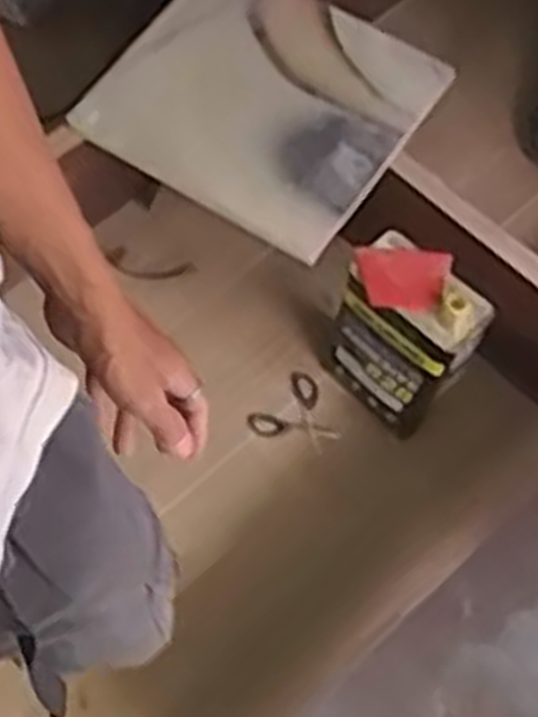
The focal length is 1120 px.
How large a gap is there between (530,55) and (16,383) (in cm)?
158.9

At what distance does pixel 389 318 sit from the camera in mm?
1418

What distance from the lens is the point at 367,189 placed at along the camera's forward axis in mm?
1530

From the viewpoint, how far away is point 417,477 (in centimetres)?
153.2

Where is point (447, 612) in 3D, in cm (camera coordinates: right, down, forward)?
(20.0, 28.7, 125.9)

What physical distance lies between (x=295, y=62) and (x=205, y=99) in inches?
6.19

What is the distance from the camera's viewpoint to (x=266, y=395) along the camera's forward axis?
159.8 centimetres

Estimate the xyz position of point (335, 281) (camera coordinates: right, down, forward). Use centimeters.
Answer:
(9.5, -11.1, 169.6)

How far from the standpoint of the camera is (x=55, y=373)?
56.2 cm

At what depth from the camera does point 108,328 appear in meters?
0.647

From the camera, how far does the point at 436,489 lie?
151.7cm

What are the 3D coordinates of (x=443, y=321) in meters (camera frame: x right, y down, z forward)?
(0.207, -0.042, 1.383)

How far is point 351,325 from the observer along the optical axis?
4.910ft

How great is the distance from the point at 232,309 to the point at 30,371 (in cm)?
110.5

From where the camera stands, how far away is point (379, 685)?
1.215m

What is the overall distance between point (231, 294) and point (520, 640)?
68.4cm

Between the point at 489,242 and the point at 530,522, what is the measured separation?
0.404 meters
